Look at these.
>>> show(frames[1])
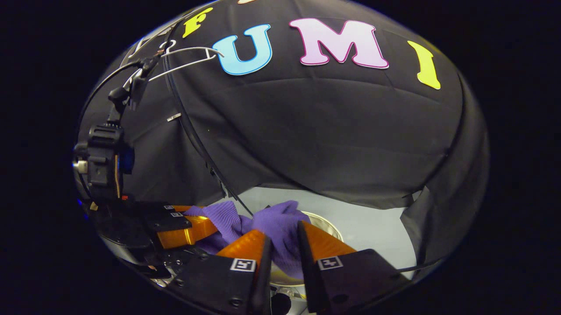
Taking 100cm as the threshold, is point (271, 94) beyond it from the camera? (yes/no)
No
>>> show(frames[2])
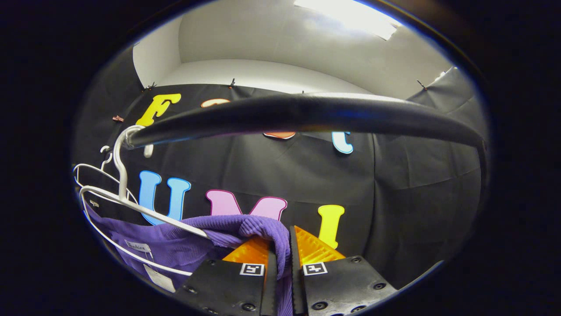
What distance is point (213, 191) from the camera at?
About 50.3cm from the camera.
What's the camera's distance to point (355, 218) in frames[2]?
It's about 58.8cm away.
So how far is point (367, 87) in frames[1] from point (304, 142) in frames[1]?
Best guess: 40.5cm.
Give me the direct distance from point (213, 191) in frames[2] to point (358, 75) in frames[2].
Estimated: 241.3cm.
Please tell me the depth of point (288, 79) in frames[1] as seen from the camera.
It's 46.6cm away.
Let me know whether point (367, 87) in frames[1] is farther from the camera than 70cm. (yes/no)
No
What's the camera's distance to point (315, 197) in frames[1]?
89.2cm, roughly.
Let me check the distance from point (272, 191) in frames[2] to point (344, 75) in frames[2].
Around 219.5cm, point to point.
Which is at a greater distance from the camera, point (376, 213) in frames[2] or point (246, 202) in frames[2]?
point (376, 213) in frames[2]
